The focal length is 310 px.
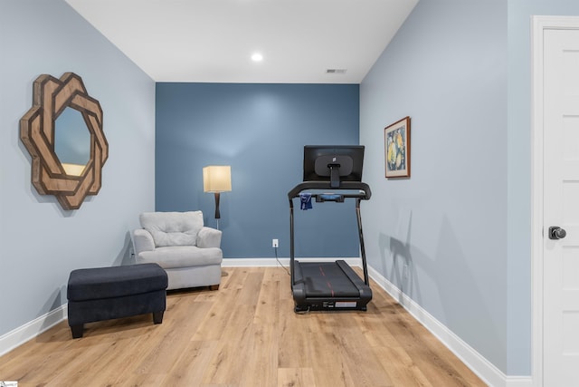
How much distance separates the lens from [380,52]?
12.5 ft

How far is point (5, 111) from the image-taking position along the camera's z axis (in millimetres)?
2180

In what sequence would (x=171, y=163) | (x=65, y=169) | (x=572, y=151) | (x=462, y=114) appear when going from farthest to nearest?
(x=171, y=163) > (x=65, y=169) > (x=462, y=114) > (x=572, y=151)

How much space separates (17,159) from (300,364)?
8.13 feet

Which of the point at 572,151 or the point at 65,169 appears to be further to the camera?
the point at 65,169

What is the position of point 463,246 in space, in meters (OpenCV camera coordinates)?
(1.17, 0.35, 2.10)

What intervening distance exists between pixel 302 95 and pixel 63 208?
11.3ft

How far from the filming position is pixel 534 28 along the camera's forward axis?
1.69 m

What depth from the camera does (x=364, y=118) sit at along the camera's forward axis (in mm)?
4633

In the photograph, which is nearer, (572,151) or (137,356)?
(572,151)

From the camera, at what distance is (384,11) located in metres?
2.93

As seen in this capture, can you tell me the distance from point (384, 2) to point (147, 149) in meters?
3.55

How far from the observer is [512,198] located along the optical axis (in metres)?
1.69

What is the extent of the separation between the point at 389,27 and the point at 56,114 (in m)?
3.24

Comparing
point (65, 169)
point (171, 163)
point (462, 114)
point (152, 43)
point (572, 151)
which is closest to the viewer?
point (572, 151)

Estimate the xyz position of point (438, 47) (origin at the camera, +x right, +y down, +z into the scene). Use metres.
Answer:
(1.16, -1.14, 2.44)

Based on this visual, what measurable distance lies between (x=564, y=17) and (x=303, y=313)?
278 cm

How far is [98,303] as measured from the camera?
8.02 feet

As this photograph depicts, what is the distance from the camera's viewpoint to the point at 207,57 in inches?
153

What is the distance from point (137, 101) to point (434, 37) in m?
3.63

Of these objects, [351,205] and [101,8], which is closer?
[101,8]

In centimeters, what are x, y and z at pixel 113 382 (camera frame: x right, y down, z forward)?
(-104, 111, 184)

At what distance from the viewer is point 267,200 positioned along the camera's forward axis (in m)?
4.82
